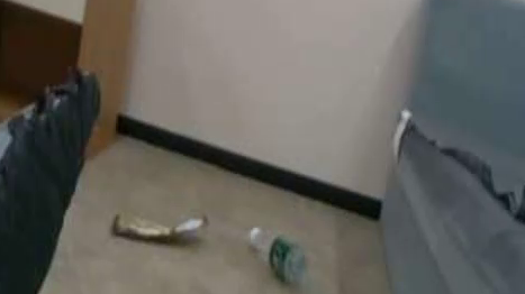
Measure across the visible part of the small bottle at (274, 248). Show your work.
Physical span ~ 16.1 cm
Endpoints: (254, 228), (302, 276)
Span in pixels = sqrt((302 - 254)**2 + (276 - 228)**2) = 68 px
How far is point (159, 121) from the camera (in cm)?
174.0
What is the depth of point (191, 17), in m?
1.72
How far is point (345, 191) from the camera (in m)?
1.73
